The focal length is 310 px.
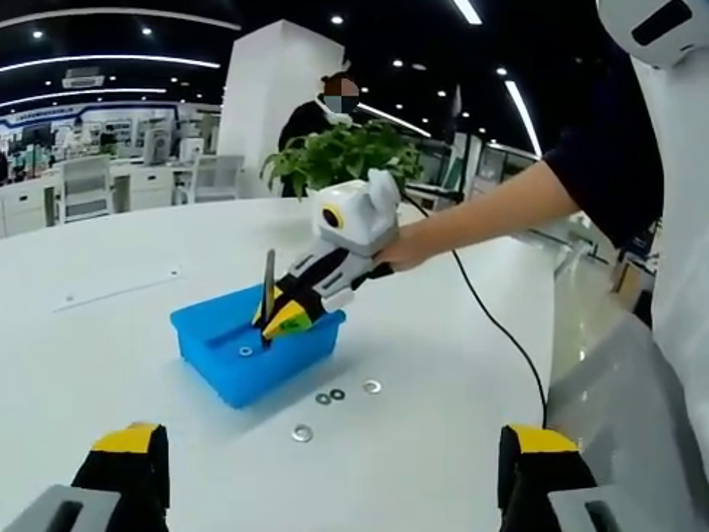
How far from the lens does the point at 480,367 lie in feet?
1.265

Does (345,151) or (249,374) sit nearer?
(249,374)

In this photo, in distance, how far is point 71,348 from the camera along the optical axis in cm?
24.0

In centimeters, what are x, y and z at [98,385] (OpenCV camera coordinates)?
(-25.9, 11.6, 21.1)

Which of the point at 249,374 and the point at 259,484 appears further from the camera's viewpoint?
the point at 249,374

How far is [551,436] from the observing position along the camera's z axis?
8.1cm

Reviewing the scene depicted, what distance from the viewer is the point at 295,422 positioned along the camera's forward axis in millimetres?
250

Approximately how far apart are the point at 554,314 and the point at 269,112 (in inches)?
127.23

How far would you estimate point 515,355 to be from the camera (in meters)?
0.430

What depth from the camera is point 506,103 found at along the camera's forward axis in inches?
160.76

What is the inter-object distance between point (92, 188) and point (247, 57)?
2399 mm

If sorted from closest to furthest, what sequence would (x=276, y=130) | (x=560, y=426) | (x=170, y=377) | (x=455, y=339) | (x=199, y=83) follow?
(x=170, y=377), (x=560, y=426), (x=455, y=339), (x=276, y=130), (x=199, y=83)

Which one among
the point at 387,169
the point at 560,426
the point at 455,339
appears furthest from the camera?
the point at 387,169

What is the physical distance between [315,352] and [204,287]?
24.4 centimetres

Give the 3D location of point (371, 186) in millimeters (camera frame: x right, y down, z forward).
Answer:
(17, -78, 297)

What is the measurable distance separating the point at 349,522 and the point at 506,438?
15.3 cm

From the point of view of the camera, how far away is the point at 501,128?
4685mm

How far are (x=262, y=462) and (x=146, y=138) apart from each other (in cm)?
367.4

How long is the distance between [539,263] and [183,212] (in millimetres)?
1411

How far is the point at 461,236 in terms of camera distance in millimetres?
342

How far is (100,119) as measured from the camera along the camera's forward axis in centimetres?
361.8

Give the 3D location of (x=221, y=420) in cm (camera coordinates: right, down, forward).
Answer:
(-11.8, 13.7, 23.0)
